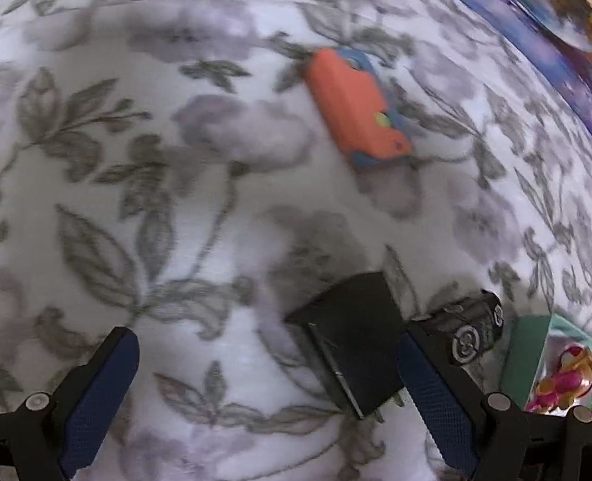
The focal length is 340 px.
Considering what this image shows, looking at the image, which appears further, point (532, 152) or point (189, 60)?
point (532, 152)

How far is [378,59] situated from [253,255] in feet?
0.508

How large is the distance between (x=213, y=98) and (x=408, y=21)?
179 millimetres

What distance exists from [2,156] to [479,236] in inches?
10.85

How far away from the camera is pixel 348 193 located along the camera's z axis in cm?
17.1

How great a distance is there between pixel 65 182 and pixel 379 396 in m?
0.166

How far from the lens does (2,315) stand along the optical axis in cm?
10.9

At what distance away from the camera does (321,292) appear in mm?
156

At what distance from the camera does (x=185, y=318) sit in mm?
136

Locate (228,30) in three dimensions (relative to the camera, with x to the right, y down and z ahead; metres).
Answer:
(-0.037, -0.123, 0.170)

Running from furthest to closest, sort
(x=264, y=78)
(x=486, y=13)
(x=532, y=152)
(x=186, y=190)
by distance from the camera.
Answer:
(x=486, y=13)
(x=532, y=152)
(x=264, y=78)
(x=186, y=190)

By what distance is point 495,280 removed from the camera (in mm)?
192

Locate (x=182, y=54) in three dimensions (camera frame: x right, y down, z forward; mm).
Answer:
(-61, -104, 161)

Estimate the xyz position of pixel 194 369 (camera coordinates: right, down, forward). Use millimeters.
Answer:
(-42, 55, 133)

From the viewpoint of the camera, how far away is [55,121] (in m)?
0.133

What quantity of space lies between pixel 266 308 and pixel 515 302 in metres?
0.171

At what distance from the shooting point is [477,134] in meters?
0.211

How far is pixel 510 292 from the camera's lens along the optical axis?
0.639 feet

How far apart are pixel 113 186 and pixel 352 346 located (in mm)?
123

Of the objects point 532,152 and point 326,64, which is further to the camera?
point 532,152

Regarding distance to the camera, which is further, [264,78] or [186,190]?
[264,78]

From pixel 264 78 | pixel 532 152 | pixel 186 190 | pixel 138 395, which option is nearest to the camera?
pixel 138 395

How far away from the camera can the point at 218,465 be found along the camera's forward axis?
0.414 ft
